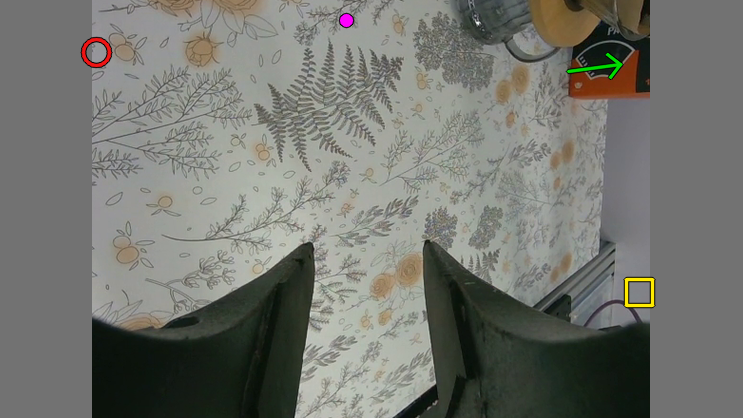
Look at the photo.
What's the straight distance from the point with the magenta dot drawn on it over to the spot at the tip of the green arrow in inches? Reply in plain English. I get 15.9 in.
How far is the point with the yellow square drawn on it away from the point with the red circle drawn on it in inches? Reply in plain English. My estimate is 38.1 in.
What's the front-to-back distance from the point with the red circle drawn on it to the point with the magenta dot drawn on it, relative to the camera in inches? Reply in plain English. My estimate is 3.7 in.
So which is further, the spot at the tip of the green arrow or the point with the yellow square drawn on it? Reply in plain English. I'd go with the point with the yellow square drawn on it.
